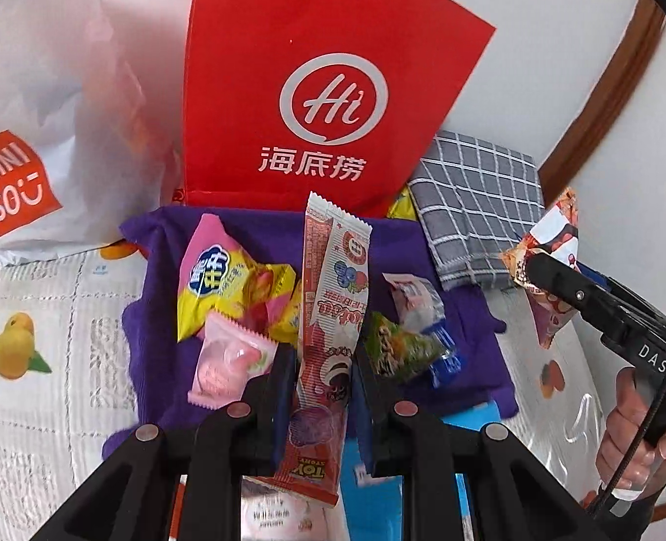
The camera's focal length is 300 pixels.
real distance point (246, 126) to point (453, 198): 26.3 cm
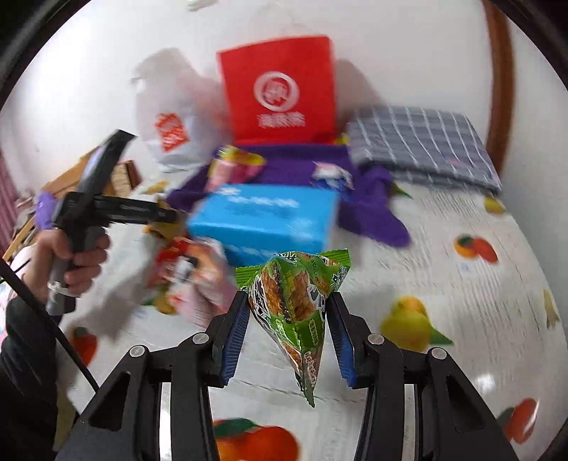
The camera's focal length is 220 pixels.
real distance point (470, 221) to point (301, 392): 33.1 cm
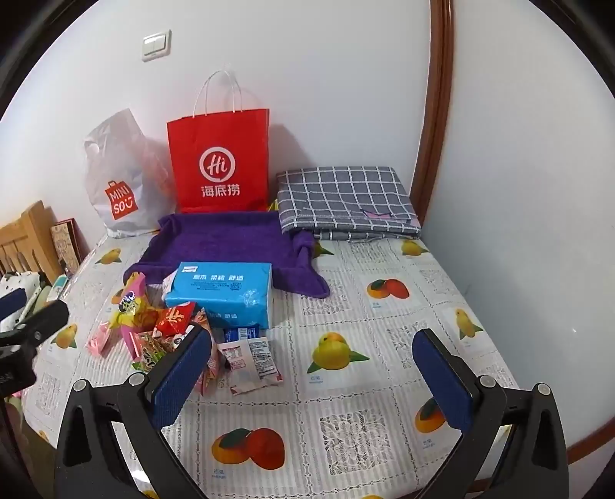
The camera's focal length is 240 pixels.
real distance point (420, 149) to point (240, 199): 54.6 cm
